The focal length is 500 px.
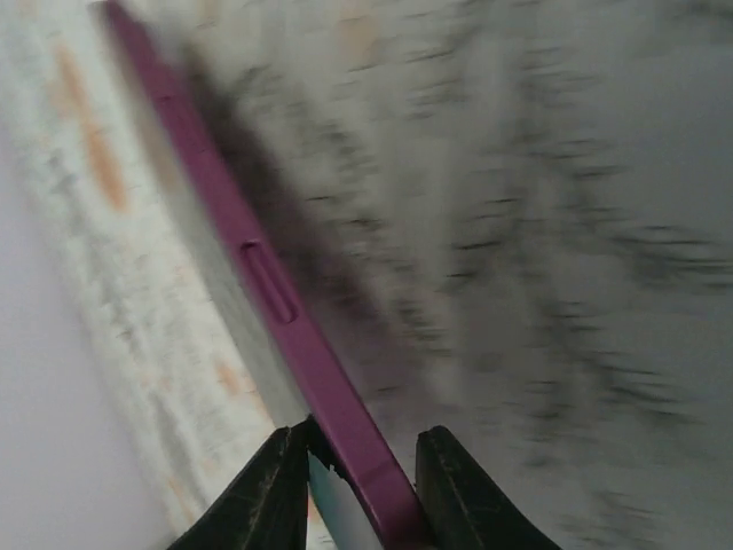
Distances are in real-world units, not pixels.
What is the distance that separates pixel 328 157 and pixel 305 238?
0.03m

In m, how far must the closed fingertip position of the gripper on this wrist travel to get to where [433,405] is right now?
0.03

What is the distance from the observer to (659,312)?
70 millimetres

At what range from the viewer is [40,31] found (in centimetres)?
23.1

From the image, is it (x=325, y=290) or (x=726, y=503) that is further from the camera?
(x=325, y=290)

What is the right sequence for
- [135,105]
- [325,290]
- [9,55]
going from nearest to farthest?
[325,290], [135,105], [9,55]

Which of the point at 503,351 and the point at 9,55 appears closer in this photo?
the point at 503,351

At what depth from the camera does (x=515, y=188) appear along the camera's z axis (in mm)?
79

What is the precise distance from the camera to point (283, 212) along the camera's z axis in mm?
133

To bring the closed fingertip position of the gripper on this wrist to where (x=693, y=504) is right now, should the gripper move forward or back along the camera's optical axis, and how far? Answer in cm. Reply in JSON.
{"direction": "back", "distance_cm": 1.8}

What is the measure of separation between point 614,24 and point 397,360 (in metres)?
0.08

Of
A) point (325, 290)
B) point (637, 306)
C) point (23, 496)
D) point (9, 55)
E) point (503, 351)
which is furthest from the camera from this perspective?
point (23, 496)

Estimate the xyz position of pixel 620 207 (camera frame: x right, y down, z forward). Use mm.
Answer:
(35, -9, 68)

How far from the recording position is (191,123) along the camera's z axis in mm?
113

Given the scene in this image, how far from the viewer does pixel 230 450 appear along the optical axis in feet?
0.87

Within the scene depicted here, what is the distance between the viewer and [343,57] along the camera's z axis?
9.5 centimetres

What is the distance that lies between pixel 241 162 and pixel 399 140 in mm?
62

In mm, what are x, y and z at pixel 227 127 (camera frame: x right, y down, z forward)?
(-39, -41, 137)

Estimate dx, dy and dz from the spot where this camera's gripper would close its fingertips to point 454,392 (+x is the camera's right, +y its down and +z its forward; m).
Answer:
(0.020, -0.008, 0.014)

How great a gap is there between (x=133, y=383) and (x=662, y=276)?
16.99 inches

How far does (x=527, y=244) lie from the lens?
82 mm

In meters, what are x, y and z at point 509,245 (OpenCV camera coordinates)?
(0.024, -0.005, 0.084)

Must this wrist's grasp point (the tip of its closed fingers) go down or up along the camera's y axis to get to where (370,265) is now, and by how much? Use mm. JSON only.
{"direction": "up", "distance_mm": 36}

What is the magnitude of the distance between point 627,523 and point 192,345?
0.659 ft

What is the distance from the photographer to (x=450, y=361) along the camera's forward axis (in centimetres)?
10.6

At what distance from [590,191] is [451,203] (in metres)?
0.03

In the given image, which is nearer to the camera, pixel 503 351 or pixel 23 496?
pixel 503 351
